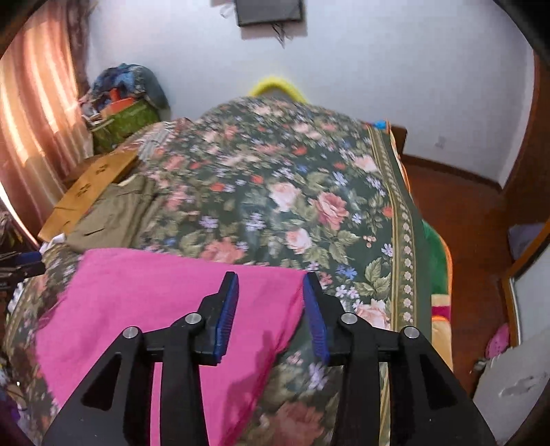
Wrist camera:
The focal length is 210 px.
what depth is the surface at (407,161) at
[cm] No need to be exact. 131 centimetres.
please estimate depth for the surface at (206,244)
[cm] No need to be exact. 29 centimetres.
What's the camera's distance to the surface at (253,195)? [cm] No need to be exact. 30 centimetres.
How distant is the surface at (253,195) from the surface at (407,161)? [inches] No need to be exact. 61 inches.
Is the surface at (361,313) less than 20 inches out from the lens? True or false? True.
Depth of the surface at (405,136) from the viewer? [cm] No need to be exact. 66 centimetres.
